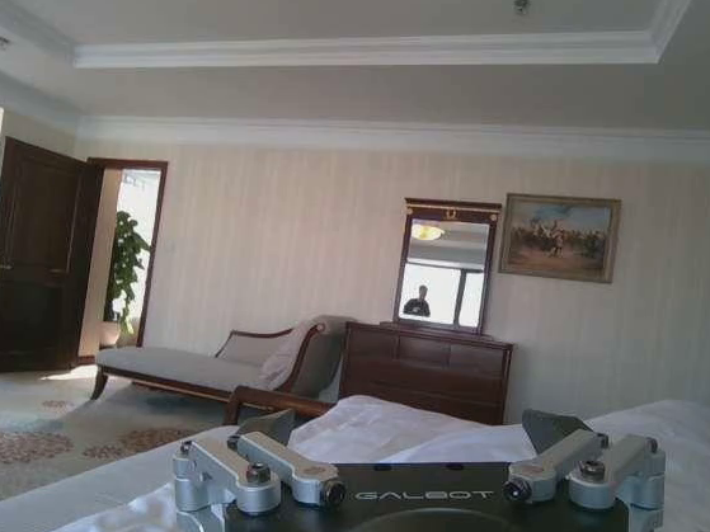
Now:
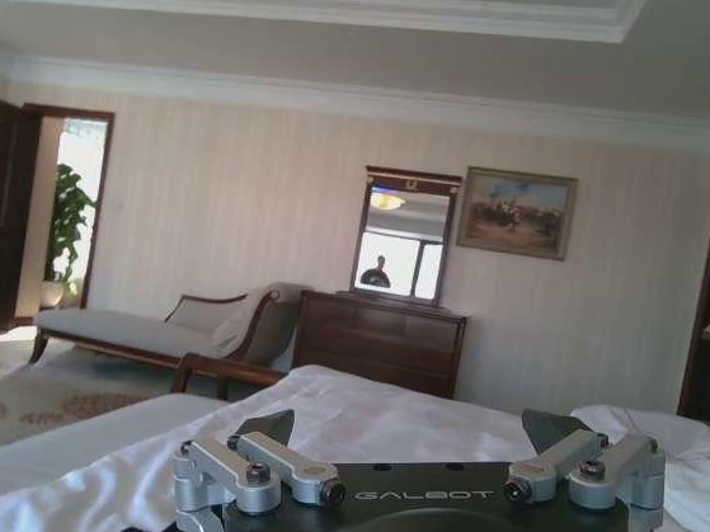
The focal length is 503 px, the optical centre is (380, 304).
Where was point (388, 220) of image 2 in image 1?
[428, 250]
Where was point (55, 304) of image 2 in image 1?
[113, 343]
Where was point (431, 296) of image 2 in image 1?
[474, 324]
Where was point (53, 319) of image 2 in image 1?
[112, 357]
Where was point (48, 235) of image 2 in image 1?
[108, 278]
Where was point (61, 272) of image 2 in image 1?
[119, 312]
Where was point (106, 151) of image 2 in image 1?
[159, 198]
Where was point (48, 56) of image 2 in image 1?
[110, 114]
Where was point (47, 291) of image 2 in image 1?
[107, 331]
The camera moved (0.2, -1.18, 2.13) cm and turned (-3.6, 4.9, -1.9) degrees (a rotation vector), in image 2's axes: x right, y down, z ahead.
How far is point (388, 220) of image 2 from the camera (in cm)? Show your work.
Match in image 1: (428, 250)
Lens distortion: small
Corrected for the turn = (428, 250) rotated by (3.6, -4.9, 1.9) degrees = (387, 219)
Disparity in x = 387 - 388 = -1 px, too small to triangulate
Depth ≈ 386.4 cm
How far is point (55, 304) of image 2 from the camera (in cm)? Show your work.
Match in image 1: (113, 343)
Lens distortion: small
Corrected for the turn = (113, 343) rotated by (3.6, -4.9, 1.9) degrees = (55, 302)
Disparity in y = 302 - 304 = -2 px, too small to triangulate
Depth ≈ 547.4 cm
